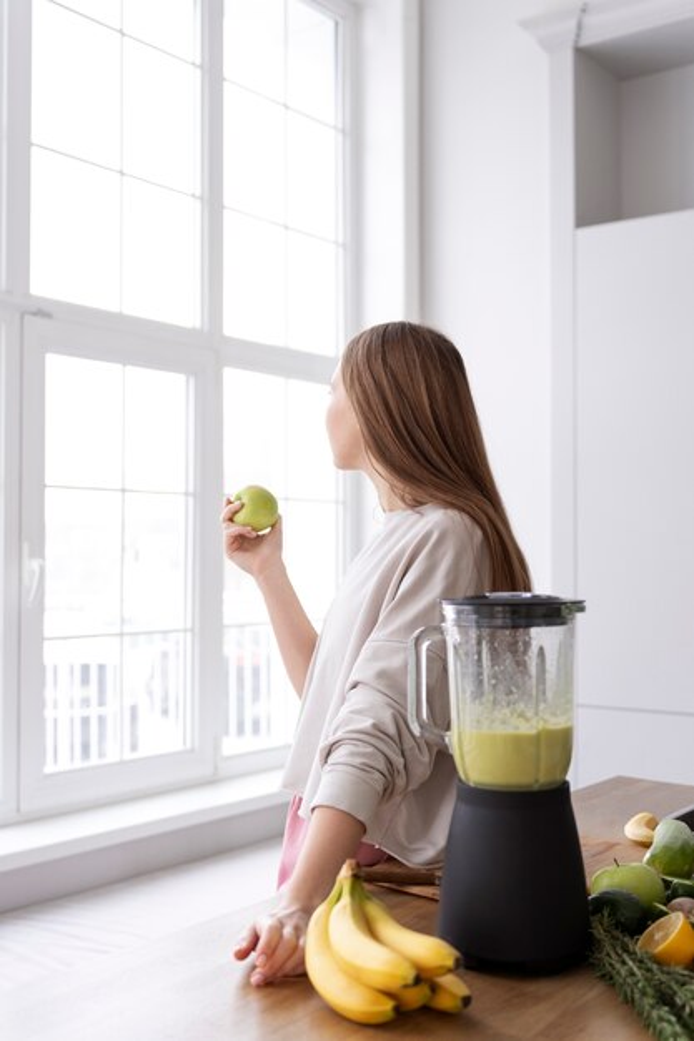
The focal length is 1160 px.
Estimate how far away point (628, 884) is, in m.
1.136
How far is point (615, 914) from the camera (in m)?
1.092
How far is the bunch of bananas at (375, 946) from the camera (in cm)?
91.7
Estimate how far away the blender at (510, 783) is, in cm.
102.0
